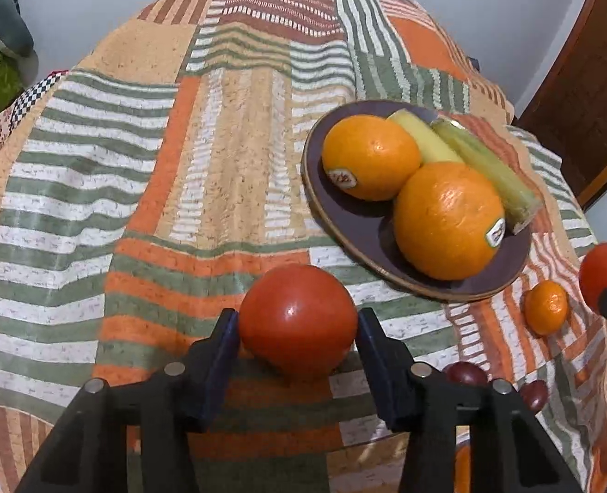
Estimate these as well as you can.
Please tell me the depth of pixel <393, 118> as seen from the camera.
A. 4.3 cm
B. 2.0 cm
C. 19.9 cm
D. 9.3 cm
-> C
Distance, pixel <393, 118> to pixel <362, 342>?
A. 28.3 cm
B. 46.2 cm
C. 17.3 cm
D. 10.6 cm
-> C
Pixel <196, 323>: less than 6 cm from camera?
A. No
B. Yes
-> A
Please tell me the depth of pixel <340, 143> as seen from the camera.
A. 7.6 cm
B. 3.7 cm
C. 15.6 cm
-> C
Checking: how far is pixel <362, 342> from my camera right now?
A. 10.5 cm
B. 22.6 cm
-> A
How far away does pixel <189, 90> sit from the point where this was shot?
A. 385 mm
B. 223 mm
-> B
